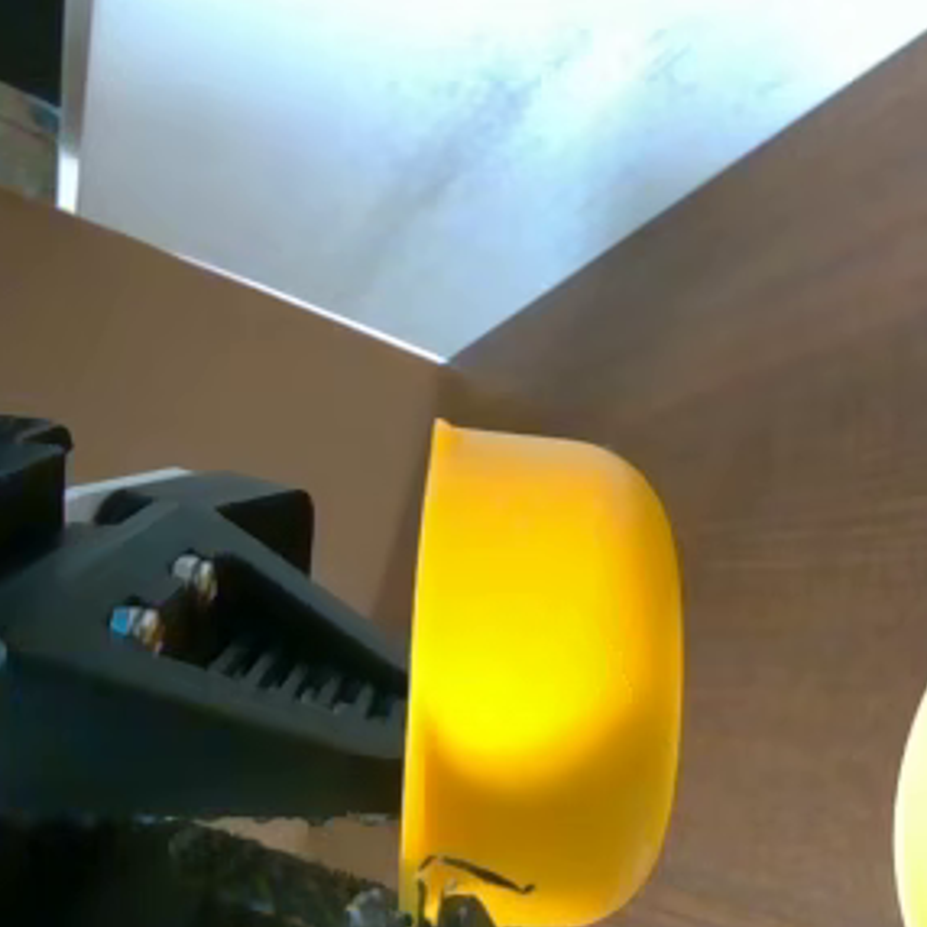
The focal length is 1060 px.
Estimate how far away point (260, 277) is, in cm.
91.9
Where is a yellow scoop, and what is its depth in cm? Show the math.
Pixel: (549, 594)
Endpoints: (414, 671), (679, 686)
Size in the image = sqrt((679 - 414)^2 + (686 - 671)^2) = 265 px
Actual size: about 2.8 cm
Depth = focal length * actual size / size in the image = 1060 * 2.8 / 265 = 11.2 cm
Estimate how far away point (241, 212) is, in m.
0.812
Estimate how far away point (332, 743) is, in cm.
11.8
